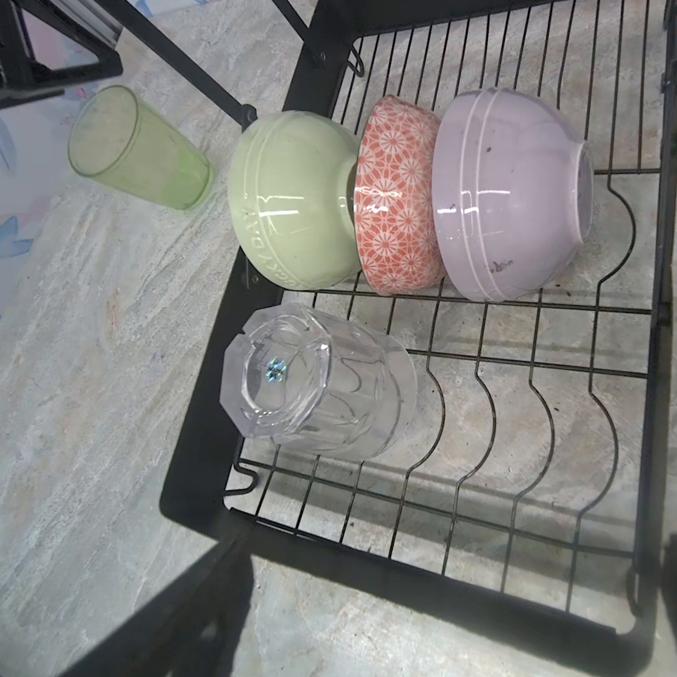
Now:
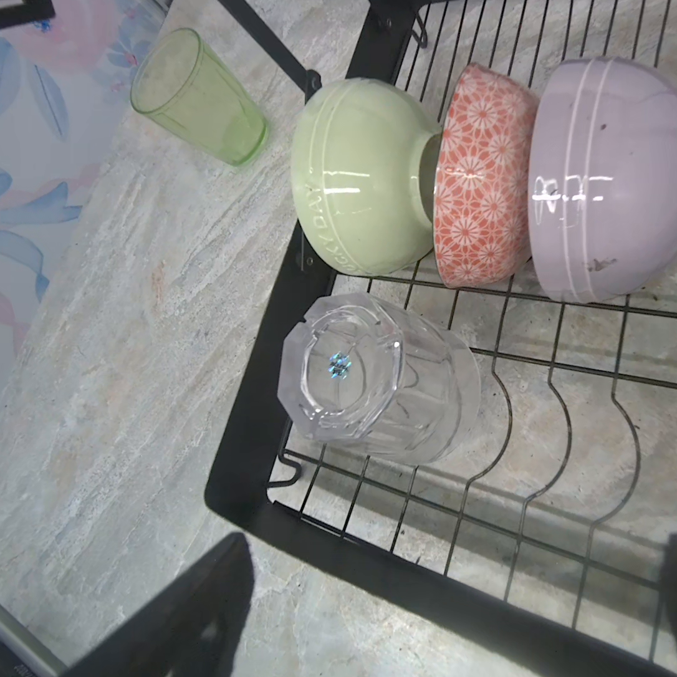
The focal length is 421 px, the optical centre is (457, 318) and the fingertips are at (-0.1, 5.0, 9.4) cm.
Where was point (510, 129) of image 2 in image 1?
[417, 153]
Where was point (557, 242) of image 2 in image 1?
[460, 249]
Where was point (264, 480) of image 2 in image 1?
[219, 489]
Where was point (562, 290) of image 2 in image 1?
[476, 291]
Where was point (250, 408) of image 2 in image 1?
[201, 421]
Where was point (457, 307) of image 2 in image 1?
[395, 313]
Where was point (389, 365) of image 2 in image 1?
[318, 365]
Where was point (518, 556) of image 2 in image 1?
[453, 534]
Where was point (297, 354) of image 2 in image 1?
[237, 363]
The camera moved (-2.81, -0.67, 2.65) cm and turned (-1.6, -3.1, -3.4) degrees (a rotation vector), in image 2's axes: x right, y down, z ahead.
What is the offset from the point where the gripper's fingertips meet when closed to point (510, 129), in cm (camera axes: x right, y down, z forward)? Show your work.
Same point in image 1: (417, 153)
Lens distortion: small
With the camera's turn undone = (417, 153) rotated by (1.6, 3.1, 3.4) degrees = (450, 138)
Parallax in x = 450 − 510 = -60 px
Pixels from centre = 450 − 457 = -7 px
Depth = (focal length × move right − pixels from centre × move ahead) ÷ parallax = (421 × (-2.81) − (-7) × 2.65) ÷ (-60) = (-1183.01 − (-18.55)) ÷ (-60) = -1164.46 ÷ (-60) = 19.4 cm
Right of the camera ≈ 2.4 cm
Down from the camera ≈ -8.2 cm
From the fingertips = (right, down, depth) − fingertips = (2.4, -8.2, 19.4) − (-0.1, 5.0, 9.4) = (2.5, -13.2, 10.0) cm
Between the fingers? no
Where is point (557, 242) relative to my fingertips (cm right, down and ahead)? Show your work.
Same point in image 1: (460, 249)
Lens distortion: small
With the camera's turn undone = (460, 249) rotated by (1.6, 3.1, 3.4) degrees = (487, 238)
Parallax in x = 487 − 557 = -70 px
Pixels from centre = 487 − 457 = 30 px
Depth = (focal length × move right − pixels from centre × move ahead) ÷ parallax = (421 × (-2.81) − 30 × 2.65) ÷ (-70) = (-1183.01 − 79.5) ÷ (-70) = -1262.51 ÷ (-70) = 18.0 cm
Right of the camera ≈ 4.3 cm
Down from the camera ≈ -3.1 cm
From the fingertips = (right, down, depth) − fingertips = (4.3, -3.1, 18.0) − (-0.1, 5.0, 9.4) = (4.4, -8.1, 8.6) cm
Between the fingers? no
